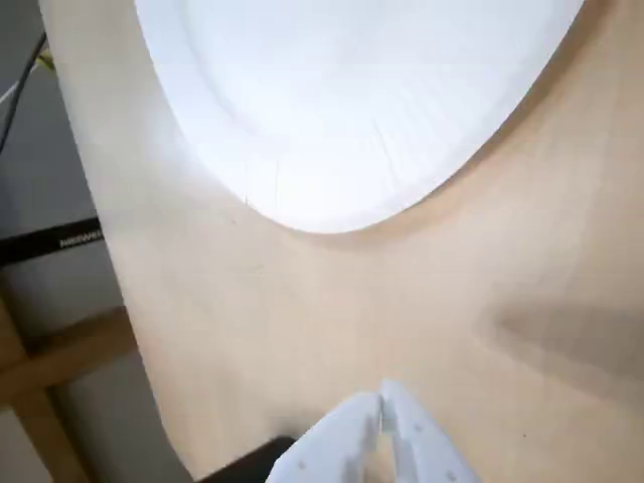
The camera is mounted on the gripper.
Operator: Tell me how far into the scene point x=370, y=379 sits, measured from the camera. (in m) Use a full sentence.
Robot: Along the camera's viewing axis, point x=370, y=379 is 0.162 metres out.
